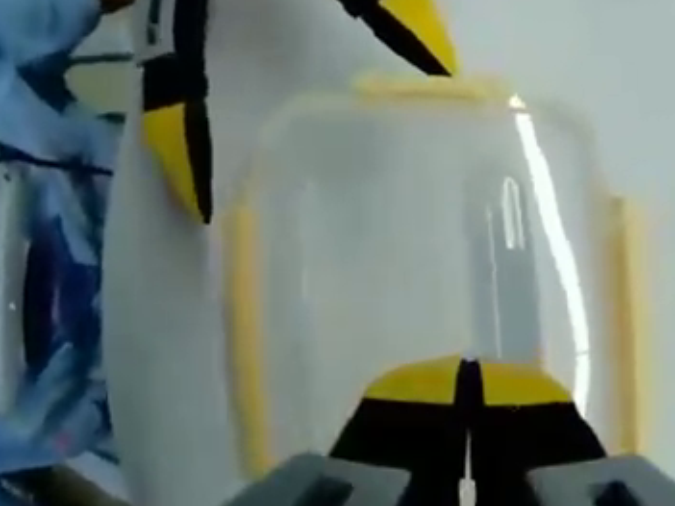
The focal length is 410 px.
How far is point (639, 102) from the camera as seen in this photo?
20.2cm

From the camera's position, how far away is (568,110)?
0.207 meters

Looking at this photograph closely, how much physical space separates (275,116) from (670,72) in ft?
0.934

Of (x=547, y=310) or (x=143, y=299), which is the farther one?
(x=143, y=299)

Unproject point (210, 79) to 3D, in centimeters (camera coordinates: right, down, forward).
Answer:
(-8.7, -10.2, 23.3)

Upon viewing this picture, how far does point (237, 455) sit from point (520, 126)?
25.1cm

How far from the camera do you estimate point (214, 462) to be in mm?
207

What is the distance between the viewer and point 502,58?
0.705 feet

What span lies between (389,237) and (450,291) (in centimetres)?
4.2

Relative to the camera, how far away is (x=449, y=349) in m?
0.200

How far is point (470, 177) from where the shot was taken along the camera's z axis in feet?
0.684

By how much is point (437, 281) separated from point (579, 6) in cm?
22.7

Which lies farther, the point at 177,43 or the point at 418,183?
the point at 418,183

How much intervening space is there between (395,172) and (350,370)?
4.22 inches

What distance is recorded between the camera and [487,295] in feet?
0.658

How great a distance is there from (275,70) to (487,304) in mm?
183

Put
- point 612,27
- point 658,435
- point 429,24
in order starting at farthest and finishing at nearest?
point 612,27
point 658,435
point 429,24

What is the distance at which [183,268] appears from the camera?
0.722ft

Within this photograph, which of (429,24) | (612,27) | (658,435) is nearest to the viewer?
(429,24)

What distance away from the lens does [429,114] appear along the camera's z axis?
215mm

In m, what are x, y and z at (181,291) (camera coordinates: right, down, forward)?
(-0.090, 0.024, 0.219)

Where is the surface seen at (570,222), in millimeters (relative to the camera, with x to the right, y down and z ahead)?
(129, -15, 200)

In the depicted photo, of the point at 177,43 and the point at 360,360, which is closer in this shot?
the point at 177,43
